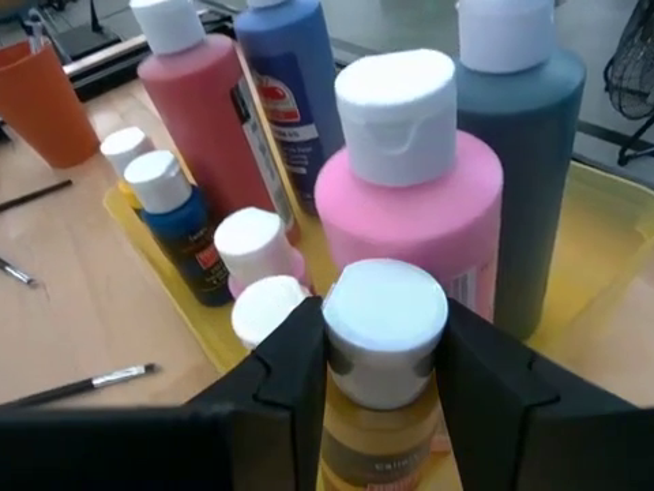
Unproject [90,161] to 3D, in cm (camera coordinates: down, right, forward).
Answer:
(-8.7, -24.4, 46.3)

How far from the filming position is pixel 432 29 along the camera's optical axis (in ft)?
8.48

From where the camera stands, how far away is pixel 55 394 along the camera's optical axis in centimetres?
26.1

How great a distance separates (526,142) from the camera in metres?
0.13

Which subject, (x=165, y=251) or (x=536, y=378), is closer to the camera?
(x=536, y=378)

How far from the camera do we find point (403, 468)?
4.20 inches

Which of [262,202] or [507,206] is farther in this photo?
[262,202]

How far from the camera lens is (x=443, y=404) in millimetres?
92

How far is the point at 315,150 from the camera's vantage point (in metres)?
0.27

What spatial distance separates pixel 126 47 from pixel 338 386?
0.77 m

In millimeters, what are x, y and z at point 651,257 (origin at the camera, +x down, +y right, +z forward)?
(6, 181, 238)

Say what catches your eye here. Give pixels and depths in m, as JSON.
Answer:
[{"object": "white-capped yellow bottle", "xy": [379, 358], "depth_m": 0.086}]

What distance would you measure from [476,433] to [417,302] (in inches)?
1.10

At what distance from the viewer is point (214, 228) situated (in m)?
0.25

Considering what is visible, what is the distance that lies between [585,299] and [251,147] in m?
0.20

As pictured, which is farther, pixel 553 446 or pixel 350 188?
pixel 350 188

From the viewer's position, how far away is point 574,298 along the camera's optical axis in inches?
9.04

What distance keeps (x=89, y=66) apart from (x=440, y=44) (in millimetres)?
2227
